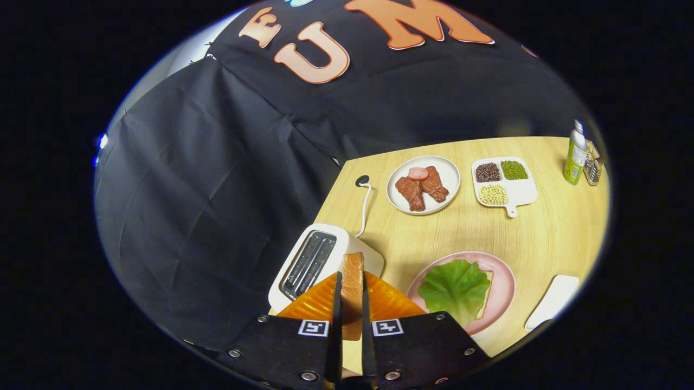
Q1. Which one is more distant from the lens: the point at [474, 290] or the point at [391, 309]?
A1. The more distant is the point at [474, 290].

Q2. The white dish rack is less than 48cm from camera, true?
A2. No white dish rack in view, so I can't say.

Q3. Give a pixel on a green lettuce leaf, and its distance along the optical axis in centimeters.
A3. [454, 286], 23.1cm

